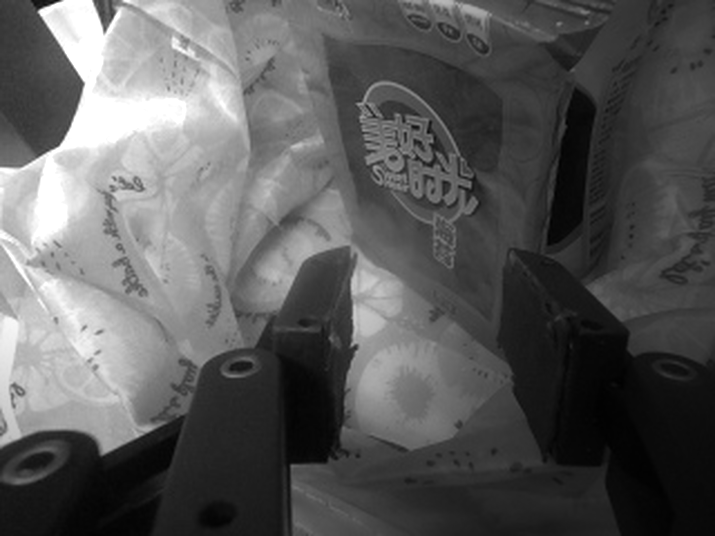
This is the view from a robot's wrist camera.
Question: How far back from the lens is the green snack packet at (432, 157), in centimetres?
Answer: 14.8

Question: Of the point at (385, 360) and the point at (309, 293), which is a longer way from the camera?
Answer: point at (385, 360)

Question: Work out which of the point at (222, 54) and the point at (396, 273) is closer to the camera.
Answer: point at (222, 54)

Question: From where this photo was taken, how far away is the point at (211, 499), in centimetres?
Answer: 4.9

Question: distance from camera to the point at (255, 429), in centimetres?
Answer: 5.9

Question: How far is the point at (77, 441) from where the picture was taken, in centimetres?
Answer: 5.9

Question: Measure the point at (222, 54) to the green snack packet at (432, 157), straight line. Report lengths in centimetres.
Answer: 9.7

